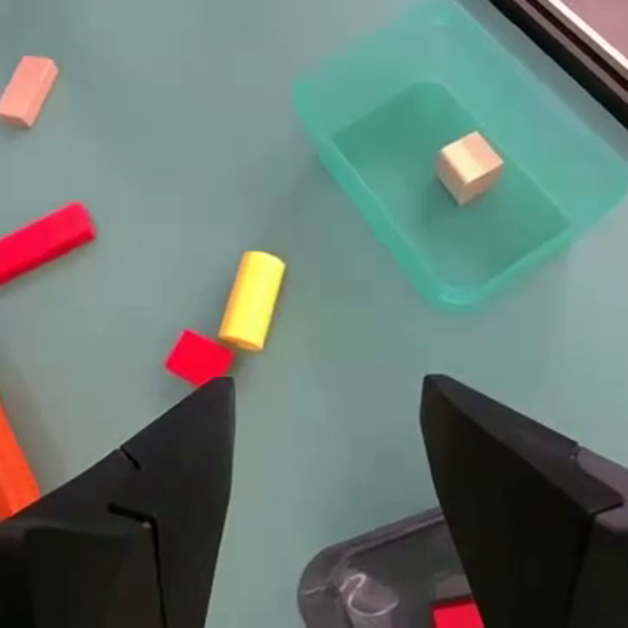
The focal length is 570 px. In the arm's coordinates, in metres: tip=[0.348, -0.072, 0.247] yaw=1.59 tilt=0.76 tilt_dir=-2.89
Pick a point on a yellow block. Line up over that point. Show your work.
Yellow block: pixel (250, 306)
Where the gripper would land: (393, 496)
Error right in the image ≈ -0.083 m
Error up in the image ≈ 0.116 m
Image right, in the arm's axes = (cos(yaw), sin(yaw)) = (cos(1.59), sin(1.59)) = (-0.019, 1.000)
Image up, in the arm's axes = (-sin(yaw), cos(yaw)) = (-1.000, -0.019)
Move = error right · image right + error up · image up = -0.083 · (-0.019, 1.000) + 0.116 · (-1.000, -0.019) = (-0.114, -0.085) m
New position = tip + move = (0.348, -0.072) + (-0.114, -0.085) = (0.234, -0.157) m
Distance to move = √((-0.114)² + (-0.085)²) = 0.142 m
Lined up already (within 0.02 m)? 0.142 ≥ 0.02, so no
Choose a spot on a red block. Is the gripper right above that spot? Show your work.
Red block: pixel (60, 232)
Where the gripper would land: (393, 496)
Error right in the image ≈ -0.233 m
Error up in the image ≈ 0.190 m
Image right, in the arm's axes = (cos(yaw), sin(yaw)) = (cos(1.59), sin(1.59)) = (-0.019, 1.000)
Image up, in the arm's axes = (-sin(yaw), cos(yaw)) = (-1.000, -0.019)
Move = error right · image right + error up · image up = -0.233 · (-0.019, 1.000) + 0.190 · (-1.000, -0.019) = (-0.186, -0.237) m
New position = tip + move = (0.348, -0.072) + (-0.186, -0.237) = (0.162, -0.309) m
Distance to move = √((-0.186)² + (-0.237)²) = 0.301 m
Lined up (within 0.02 m)? 0.301 ≥ 0.02, so no
